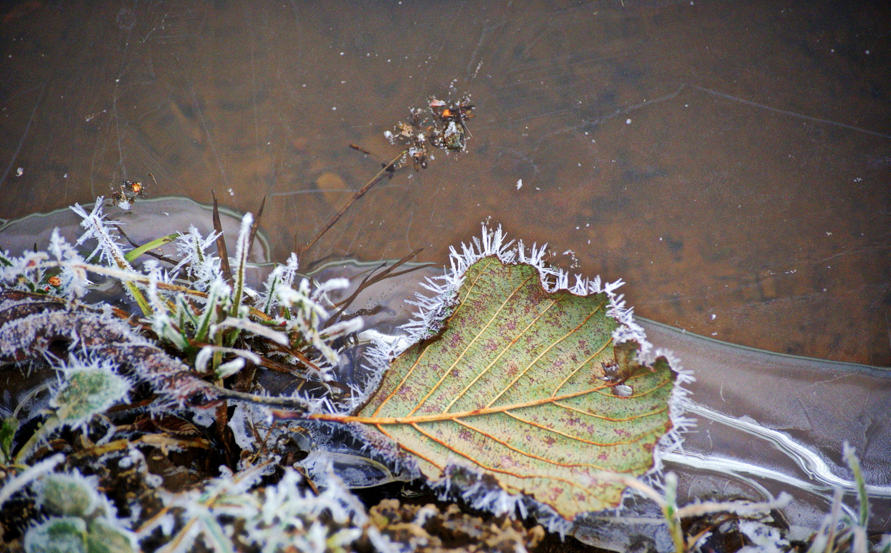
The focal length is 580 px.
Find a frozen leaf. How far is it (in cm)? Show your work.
Pixel: (528, 392)
Endpoints: (392, 365), (670, 419)
Apparent size = √((670 - 392)² + (419 - 365)²) = 283 px
Physical size ≈ 5.7 cm
Distance from the camera = focal length · physical size / apparent size = 580 · 5.7 / 283 = 11.7 cm
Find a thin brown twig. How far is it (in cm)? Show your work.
Pixel: (350, 203)
Endpoints: (297, 255), (407, 149)
Apparent size = √((407 - 297)² + (255 - 149)²) = 153 px
Physical size ≈ 3.7 cm
Distance from the camera = focal length · physical size / apparent size = 580 · 3.7 / 153 = 14.0 cm
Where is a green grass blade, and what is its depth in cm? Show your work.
Pixel: (149, 247)
Endpoints: (124, 258), (178, 233)
Apparent size = √((178 - 124)² + (258 - 233)²) = 60 px
Physical size ≈ 1.3 cm
Distance from the camera = focal length · physical size / apparent size = 580 · 1.3 / 60 = 12.6 cm
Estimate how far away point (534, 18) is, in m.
0.142
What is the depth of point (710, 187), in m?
0.139
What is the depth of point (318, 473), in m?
0.120
